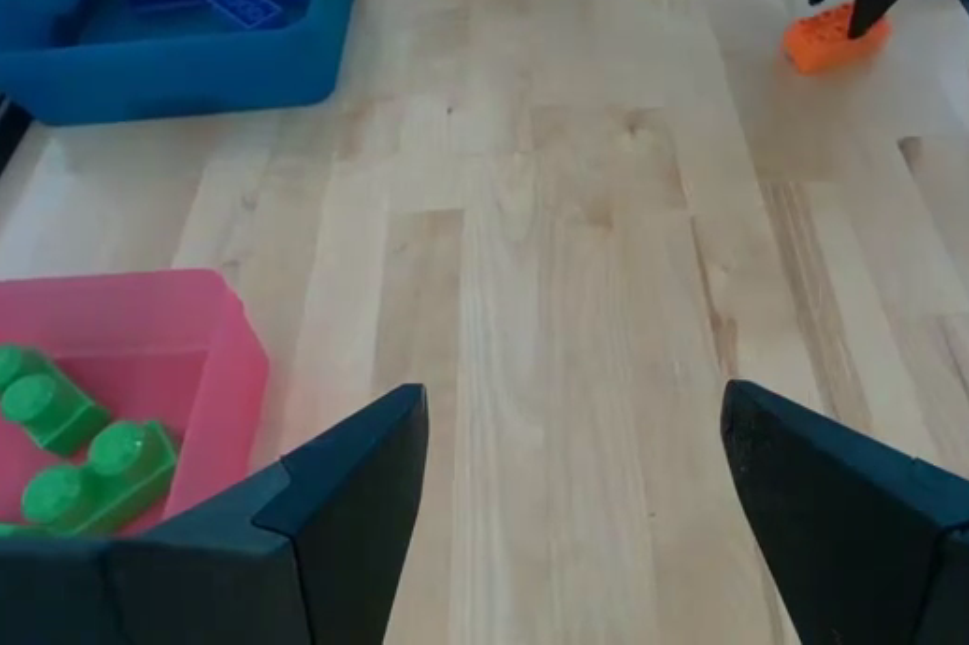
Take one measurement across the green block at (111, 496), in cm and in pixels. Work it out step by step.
Physical size ≈ 3.5 cm
Edges: (88, 463), (128, 521)
Apparent size = √((128 − 88)² + (521 − 463)²) = 70 px
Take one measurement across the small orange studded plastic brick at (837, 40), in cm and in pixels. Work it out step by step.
Physical size ≈ 3.7 cm
Edges: (828, 11), (845, 61)
Apparent size = √((845 − 828)² + (61 − 11)²) = 53 px
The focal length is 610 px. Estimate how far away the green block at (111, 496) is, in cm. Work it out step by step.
Distance from the camera = focal length × physical size / apparent size = 610 × 3.5 / 70 = 30.5 cm
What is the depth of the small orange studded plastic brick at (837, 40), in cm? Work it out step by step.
Distance from the camera = focal length × physical size / apparent size = 610 × 3.7 / 53 = 42.6 cm
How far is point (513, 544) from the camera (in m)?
0.285
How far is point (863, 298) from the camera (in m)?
0.335
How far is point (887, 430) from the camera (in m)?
0.296
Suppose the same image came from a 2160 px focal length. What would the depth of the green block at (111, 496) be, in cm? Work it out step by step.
Distance from the camera = focal length × physical size / apparent size = 2160 × 3.5 / 70 = 108.0 cm
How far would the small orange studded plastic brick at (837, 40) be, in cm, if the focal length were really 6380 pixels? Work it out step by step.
Distance from the camera = focal length × physical size / apparent size = 6380 × 3.7 / 53 = 445.4 cm
